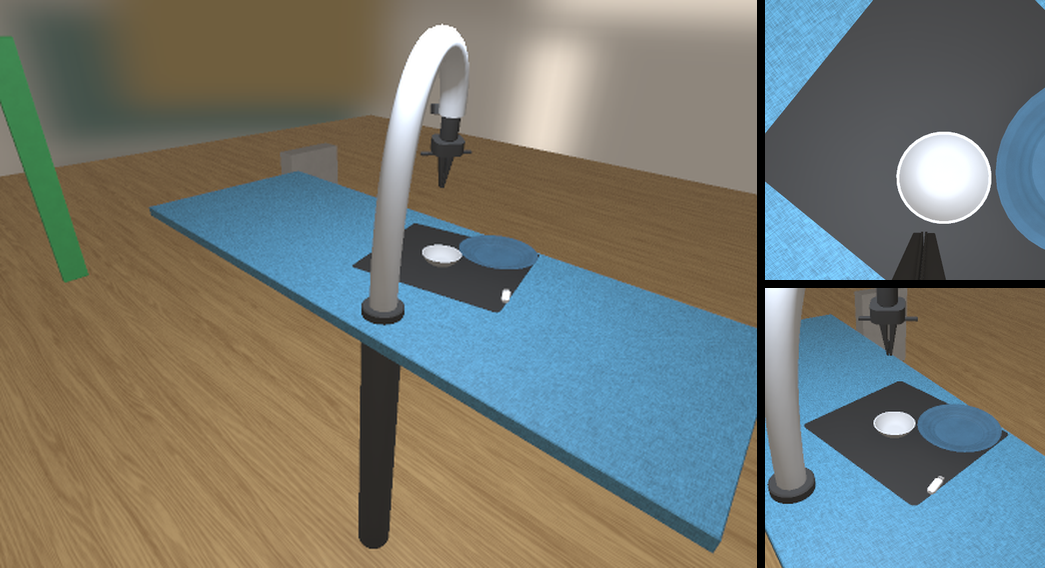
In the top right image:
Input: How far does the camera sit from the spot at [793, 244]? (Unit: inches) Roughly is fine.
Output: ~15 in
Input: What's the 3D distance the spot at [955, 17] to the spot at [879, 6]? (Unit: inches) Roughly is fine.
Output: ~3 in
Input: Estimate how far from the lens the bowl at [944, 177] is. (Unit: inches) Roughly is fine.
Output: ~14 in
Input: What distance is there between the spot at [793, 244] and the bowl at [944, 177]? (Unit: inches) Roughly is fine.
Output: ~8 in
